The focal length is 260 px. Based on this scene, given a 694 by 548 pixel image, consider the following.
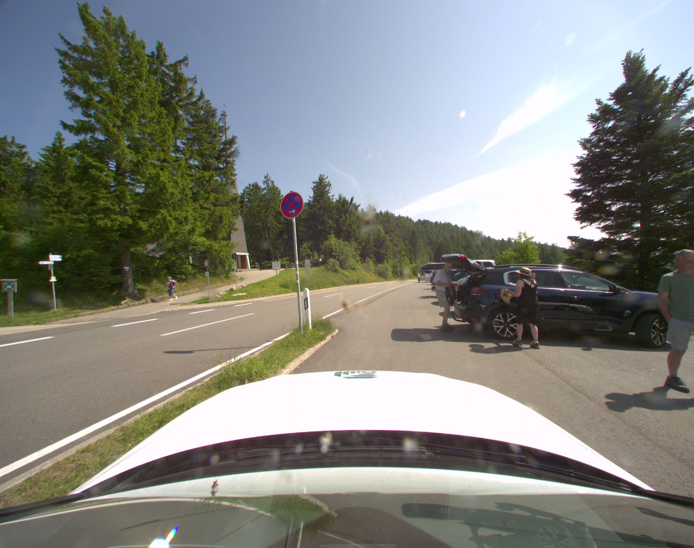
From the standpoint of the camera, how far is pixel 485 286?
19.3 ft

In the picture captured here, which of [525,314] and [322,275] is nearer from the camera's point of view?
[525,314]

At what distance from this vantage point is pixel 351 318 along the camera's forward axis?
8.54 m

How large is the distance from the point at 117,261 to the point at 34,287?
4182mm

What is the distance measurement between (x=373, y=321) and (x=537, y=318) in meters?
4.20

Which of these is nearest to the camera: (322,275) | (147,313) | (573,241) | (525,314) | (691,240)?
(525,314)

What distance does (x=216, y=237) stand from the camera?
2935 centimetres

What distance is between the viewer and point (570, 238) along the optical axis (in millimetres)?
13259

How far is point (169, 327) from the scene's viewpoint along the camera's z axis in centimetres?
820

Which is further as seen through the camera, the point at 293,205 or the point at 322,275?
the point at 322,275

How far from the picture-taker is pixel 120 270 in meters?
18.6

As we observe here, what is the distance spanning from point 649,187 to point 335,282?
31477mm

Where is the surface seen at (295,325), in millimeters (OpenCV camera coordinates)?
(-1656, 1537, 7662)

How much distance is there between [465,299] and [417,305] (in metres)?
5.28

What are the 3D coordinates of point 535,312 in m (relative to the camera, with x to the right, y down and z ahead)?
(3.64, 0.79, 5.16)

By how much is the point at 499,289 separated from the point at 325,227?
57.5 metres

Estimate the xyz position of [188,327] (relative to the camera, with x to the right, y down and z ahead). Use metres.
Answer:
(-5.03, 1.67, 7.97)

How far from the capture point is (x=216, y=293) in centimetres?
1993

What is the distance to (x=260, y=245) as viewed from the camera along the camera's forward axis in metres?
70.8

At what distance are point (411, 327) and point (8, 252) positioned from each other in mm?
26223

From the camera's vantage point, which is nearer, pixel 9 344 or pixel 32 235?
pixel 9 344

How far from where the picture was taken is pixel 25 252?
17.3m

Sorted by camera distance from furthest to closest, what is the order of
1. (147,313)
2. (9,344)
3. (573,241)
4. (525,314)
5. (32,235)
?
(32,235), (147,313), (573,241), (9,344), (525,314)
